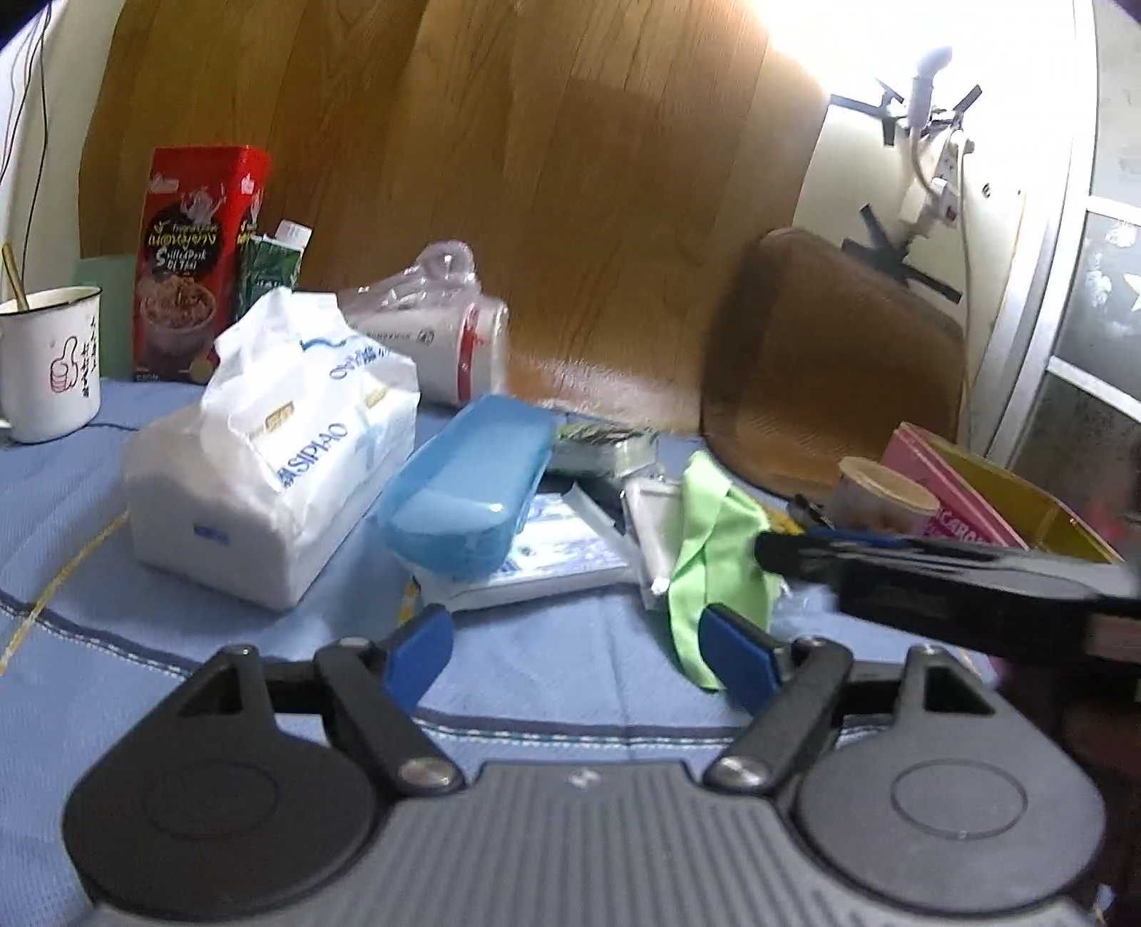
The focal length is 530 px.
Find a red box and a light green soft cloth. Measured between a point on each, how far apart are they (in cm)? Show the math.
Red box: at (193, 264), depth ~ 28.8 cm
Light green soft cloth: at (707, 543), depth ~ 25.0 cm
Difference in the image plane ~ 39.8 cm
Depth difference = 28.8 - 25.0 = 3.8 cm
Straight-line distance = sqrt(difference in the image plane**2 + depth difference**2) = sqrt(39.8**2 + 3.8**2) = 40.0 cm
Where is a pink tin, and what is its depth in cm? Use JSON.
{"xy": [949, 493], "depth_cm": 35.1}
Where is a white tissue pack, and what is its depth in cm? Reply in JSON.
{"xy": [272, 464], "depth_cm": 17.2}
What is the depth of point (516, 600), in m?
0.213
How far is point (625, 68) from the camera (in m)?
0.381
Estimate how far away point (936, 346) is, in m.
0.540
